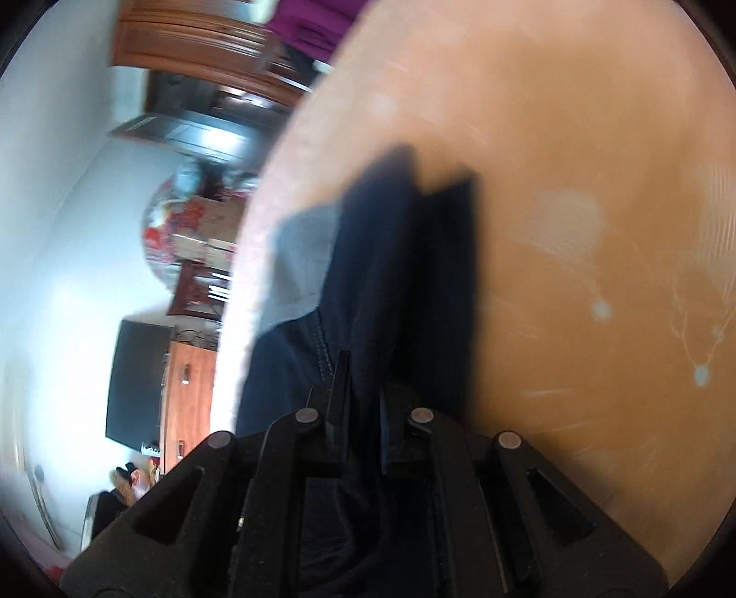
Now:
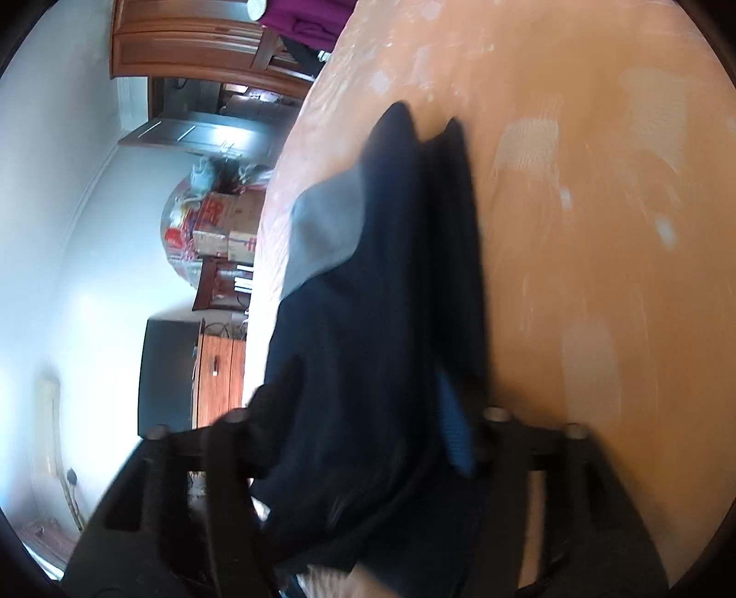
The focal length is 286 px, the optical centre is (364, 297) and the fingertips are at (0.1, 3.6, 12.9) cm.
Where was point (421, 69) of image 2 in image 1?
[431, 97]
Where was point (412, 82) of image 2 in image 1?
[418, 109]
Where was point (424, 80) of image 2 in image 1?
[433, 112]
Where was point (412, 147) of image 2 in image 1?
[405, 192]
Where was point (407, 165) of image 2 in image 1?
[394, 215]
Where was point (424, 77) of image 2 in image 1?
[433, 108]
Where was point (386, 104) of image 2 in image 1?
[384, 131]
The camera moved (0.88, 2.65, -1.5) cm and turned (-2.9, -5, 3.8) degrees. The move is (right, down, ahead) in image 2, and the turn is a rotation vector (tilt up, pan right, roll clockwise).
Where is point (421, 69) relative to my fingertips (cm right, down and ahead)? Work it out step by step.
Same point in image 1: (431, 97)
Lens distortion: too large to triangulate
Depth by eye: about 18.5 cm
Right of the camera: about 5.0 cm
Down from the camera: about -19.6 cm
From the fingertips = (right, down, depth) - fingertips = (5.0, -19.6, 18.5) - (0.1, 3.6, 12.9) = (4.9, -23.2, 5.6) cm
Between the fingers? no
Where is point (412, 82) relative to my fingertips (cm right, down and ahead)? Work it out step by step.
Same point in image 1: (418, 109)
Lens distortion: too large to triangulate
Depth by eye: about 20.0 cm
Right of the camera: about 4.3 cm
Down from the camera: about -19.3 cm
From the fingertips = (right, down, depth) - fingertips = (4.3, -19.3, 20.0) - (0.1, 3.6, 12.9) = (4.2, -22.9, 7.1) cm
Between the fingers? no
